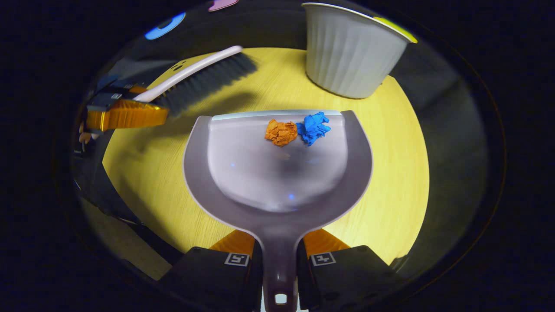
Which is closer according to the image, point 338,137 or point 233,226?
point 233,226

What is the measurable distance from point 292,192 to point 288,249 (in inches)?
3.14

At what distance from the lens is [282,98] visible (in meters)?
0.238

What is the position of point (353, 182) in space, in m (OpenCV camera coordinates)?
(0.083, 0.029, 0.136)

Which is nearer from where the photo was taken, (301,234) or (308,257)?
(308,257)

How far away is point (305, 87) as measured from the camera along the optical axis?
24.8cm

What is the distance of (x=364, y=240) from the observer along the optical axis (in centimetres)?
13.8

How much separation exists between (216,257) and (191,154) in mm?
133

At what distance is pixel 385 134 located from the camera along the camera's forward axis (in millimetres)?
200

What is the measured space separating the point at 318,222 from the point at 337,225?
0.067m

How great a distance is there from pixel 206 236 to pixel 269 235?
12.3cm

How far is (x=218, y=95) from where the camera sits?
0.827 ft

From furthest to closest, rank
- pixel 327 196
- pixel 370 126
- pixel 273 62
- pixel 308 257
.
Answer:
pixel 273 62 → pixel 370 126 → pixel 327 196 → pixel 308 257

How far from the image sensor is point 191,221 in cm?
16.3

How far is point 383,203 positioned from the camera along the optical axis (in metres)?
0.156

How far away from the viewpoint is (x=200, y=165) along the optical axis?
15.6 centimetres

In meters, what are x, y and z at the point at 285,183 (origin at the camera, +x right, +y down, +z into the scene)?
(0.008, 0.033, 0.164)

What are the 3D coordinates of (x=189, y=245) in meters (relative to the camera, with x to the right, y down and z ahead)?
(-0.143, 0.157, 0.146)

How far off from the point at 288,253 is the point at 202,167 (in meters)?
0.147

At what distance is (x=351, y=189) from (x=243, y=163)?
5.24 inches

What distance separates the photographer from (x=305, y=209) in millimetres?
146

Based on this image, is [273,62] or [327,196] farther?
[273,62]

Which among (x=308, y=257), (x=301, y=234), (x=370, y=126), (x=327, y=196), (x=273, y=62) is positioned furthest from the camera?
(x=273, y=62)
